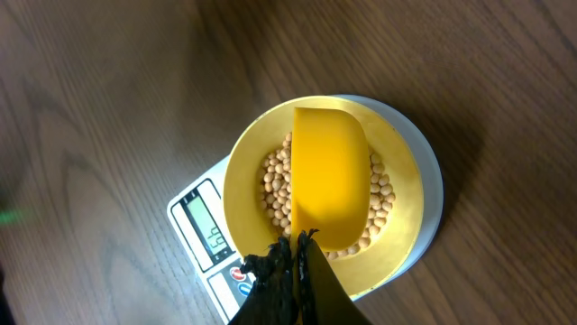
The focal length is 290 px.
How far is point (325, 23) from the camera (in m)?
0.261
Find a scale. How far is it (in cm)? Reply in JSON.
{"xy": [195, 211], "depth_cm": 26.3}
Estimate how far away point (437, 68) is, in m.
0.234
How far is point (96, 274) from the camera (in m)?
0.309
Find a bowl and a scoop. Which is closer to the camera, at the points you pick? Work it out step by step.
Bowl: at (363, 270), depth: about 17.7 cm
Scoop: at (329, 156), depth: about 11.9 cm
Compare the depths: 11.9 < 17.7
Closer: scoop
